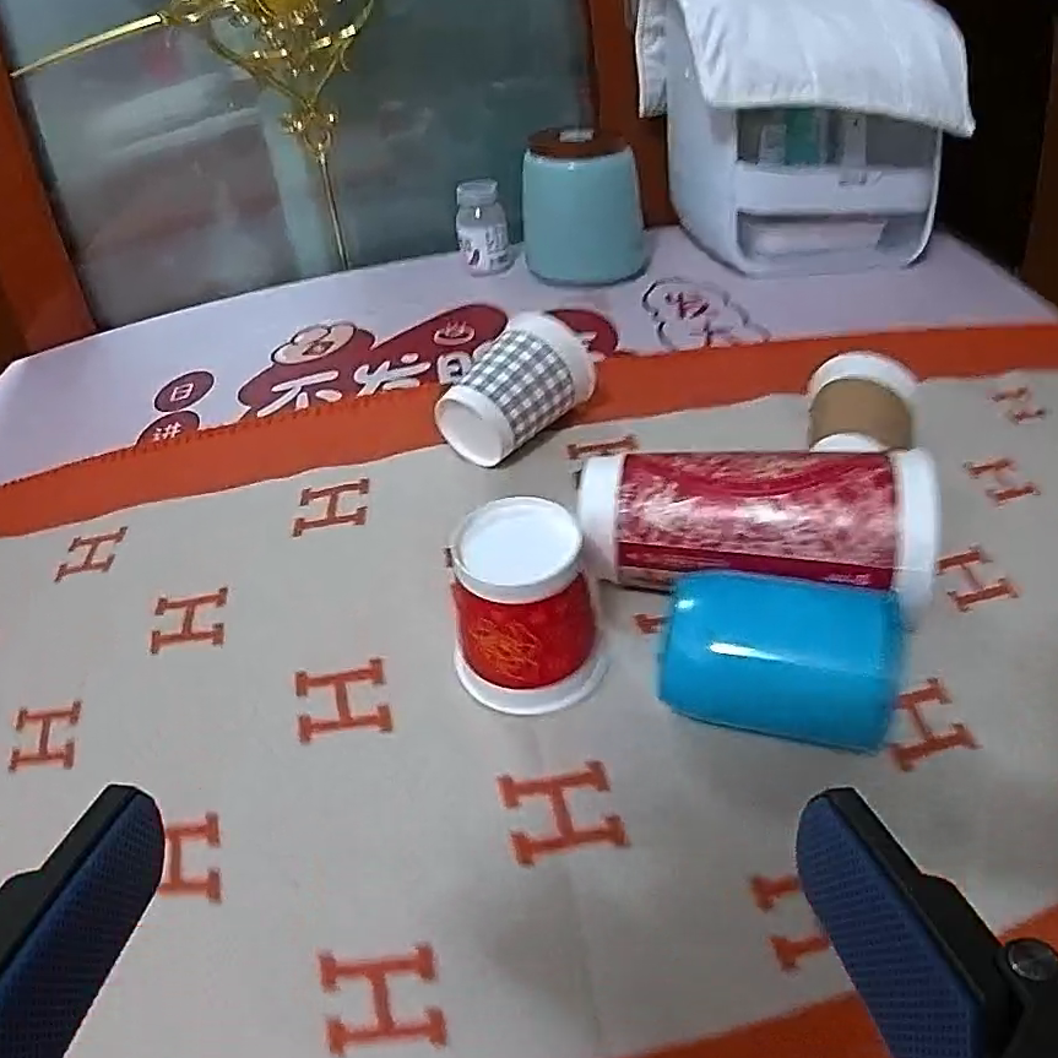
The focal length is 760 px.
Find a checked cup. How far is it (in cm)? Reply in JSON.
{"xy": [516, 389], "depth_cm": 44.4}
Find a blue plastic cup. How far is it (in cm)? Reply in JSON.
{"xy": [777, 658], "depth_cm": 28.2}
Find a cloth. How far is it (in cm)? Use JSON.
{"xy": [813, 41], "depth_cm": 46.0}
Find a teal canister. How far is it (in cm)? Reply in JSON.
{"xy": [581, 205], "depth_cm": 59.3}
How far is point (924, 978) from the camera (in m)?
0.069
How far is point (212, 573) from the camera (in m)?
0.438
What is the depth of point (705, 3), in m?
0.455
